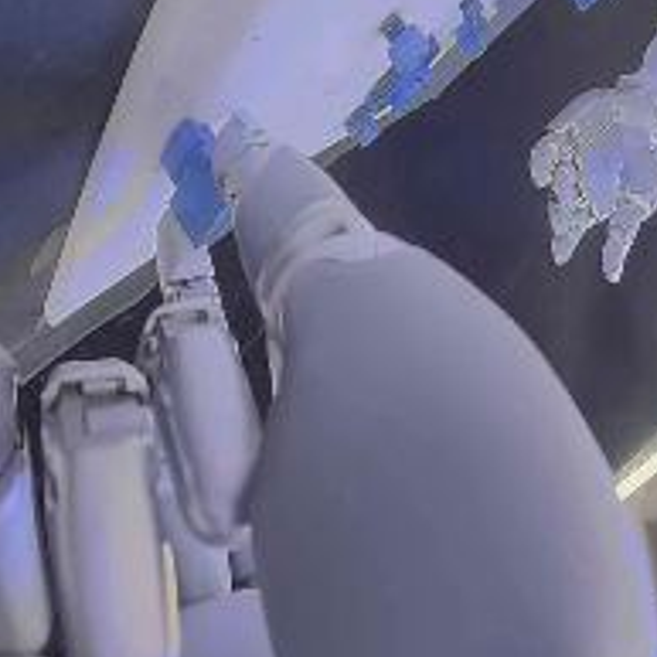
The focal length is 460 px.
What is the distance between pixel (39,250) and pixel (76,103), measured point to point? Use cm.
5.7 cm.
Tell which is farther away: pixel (15,318) or pixel (76,103).
Pixel (15,318).
As seen in the photo, which lies farther from the camera: pixel (331,114) or pixel (5,246)?
Pixel (331,114).
Tell me by how much pixel (641,114) is farther from the camera than pixel (39,250). Use cm.
23.0 cm.
what is distance of pixel (624,107) to the camera
Use cm.
36.8 cm.
I'd like to know the distance between pixel (5,246) and pixel (641,114). Use cm.
48.4 cm.
Estimate the real-world distance between pixel (331,114) and pixel (15,318). Use cm.
19.3 cm.
